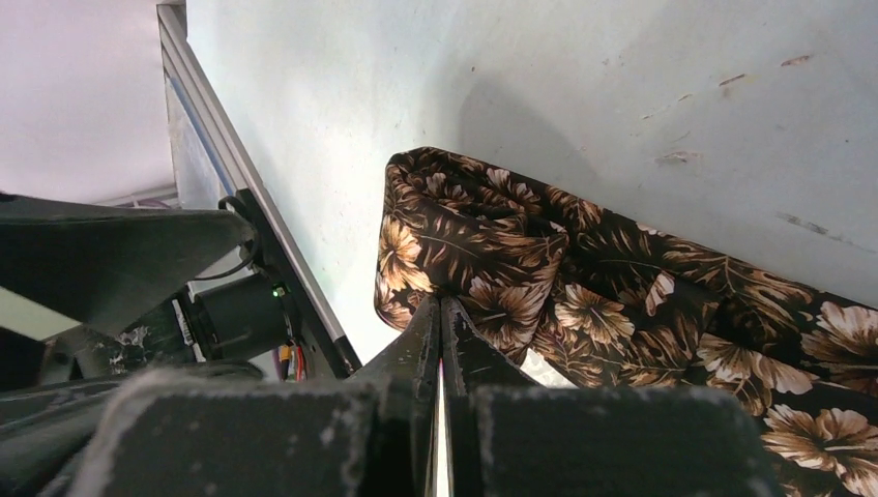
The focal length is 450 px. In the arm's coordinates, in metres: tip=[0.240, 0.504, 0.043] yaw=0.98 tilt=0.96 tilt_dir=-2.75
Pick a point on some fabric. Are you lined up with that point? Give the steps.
Fabric: pixel (586, 290)
Going straight down, the gripper lands at: (507, 273)
Offset right in the picture ~ 0.039 m
Offset up in the picture ~ 0.013 m (measured parallel to the ground, though from here the point appears below the landing spot)
Picture right, in the arm's axes = (cos(yaw), sin(yaw)) = (cos(0.98), sin(0.98)) = (0.557, 0.830)
Picture up, in the arm's axes = (-sin(yaw), cos(yaw)) = (-0.830, 0.557)
Move = offset right * picture right + offset up * picture up = 0.039 * (0.557, 0.830) + 0.013 * (-0.830, 0.557) = (0.011, 0.040) m
Target = tip + move = (0.240, 0.504) + (0.011, 0.040) = (0.251, 0.544) m
Length of the move = sqrt(0.011**2 + 0.040**2) = 0.041 m
Lined up (within 0.02 m)? 0.041 >= 0.02, so no
